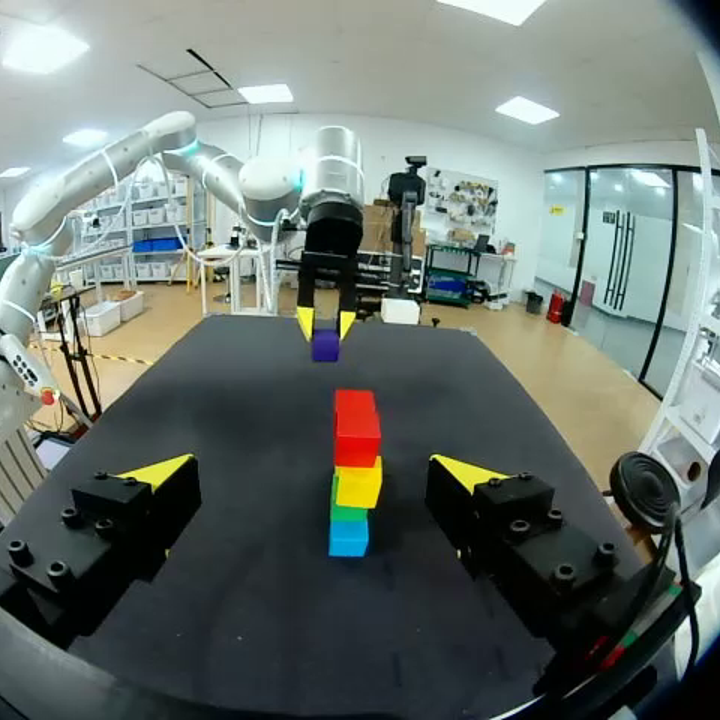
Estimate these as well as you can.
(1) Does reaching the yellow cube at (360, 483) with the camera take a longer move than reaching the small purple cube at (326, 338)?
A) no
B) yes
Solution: A
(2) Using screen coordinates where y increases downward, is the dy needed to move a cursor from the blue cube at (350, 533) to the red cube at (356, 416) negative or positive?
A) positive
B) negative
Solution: B
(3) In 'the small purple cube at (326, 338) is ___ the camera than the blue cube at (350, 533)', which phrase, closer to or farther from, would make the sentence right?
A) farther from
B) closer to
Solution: A
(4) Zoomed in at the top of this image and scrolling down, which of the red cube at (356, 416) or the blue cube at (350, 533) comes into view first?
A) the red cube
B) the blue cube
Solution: A
